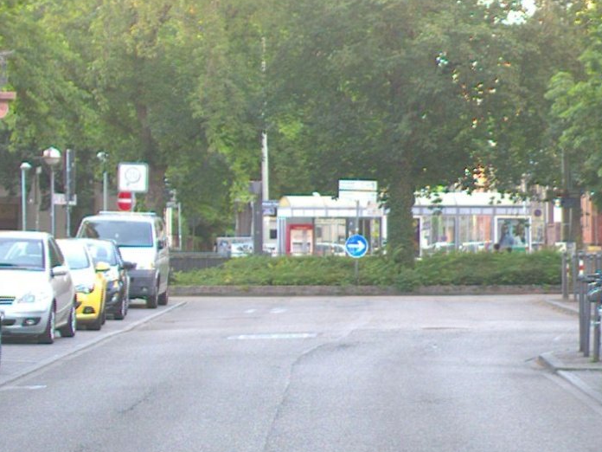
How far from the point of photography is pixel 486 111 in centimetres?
7796

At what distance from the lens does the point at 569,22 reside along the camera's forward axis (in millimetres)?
78773

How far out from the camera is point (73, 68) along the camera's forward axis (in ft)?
235

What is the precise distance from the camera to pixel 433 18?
77.8 metres

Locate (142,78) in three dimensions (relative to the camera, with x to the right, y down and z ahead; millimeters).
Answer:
(-4173, -3874, 78793)

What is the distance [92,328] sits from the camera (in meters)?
44.9

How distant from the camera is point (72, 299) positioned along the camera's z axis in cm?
4223

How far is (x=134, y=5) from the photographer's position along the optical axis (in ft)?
259

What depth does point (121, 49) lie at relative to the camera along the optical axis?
8047 centimetres

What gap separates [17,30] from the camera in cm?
7122
